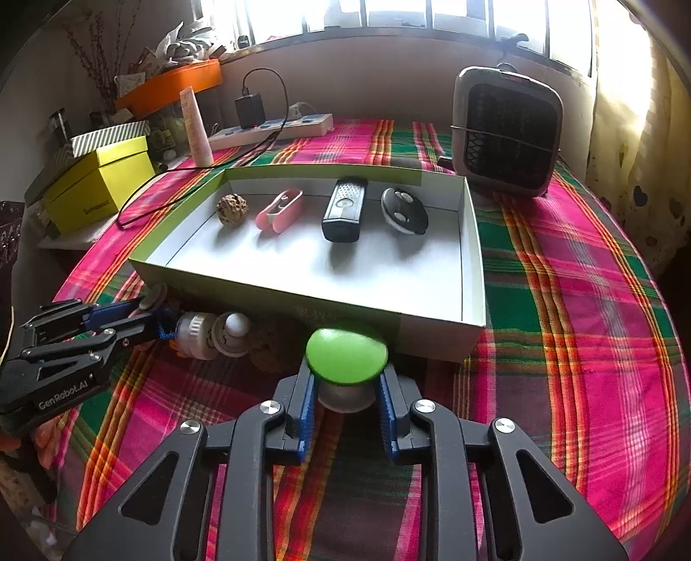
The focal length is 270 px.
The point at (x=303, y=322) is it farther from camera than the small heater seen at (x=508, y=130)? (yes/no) No.
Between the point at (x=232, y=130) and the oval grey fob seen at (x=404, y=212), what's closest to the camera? oval grey fob seen at (x=404, y=212)
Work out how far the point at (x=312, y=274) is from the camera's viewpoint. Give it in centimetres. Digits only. 17.8
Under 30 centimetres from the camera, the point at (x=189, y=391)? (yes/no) Yes.
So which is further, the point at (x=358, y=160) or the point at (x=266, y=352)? point at (x=358, y=160)
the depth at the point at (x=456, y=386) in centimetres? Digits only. 12.0
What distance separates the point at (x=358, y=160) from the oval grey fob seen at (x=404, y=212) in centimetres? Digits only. 14.6
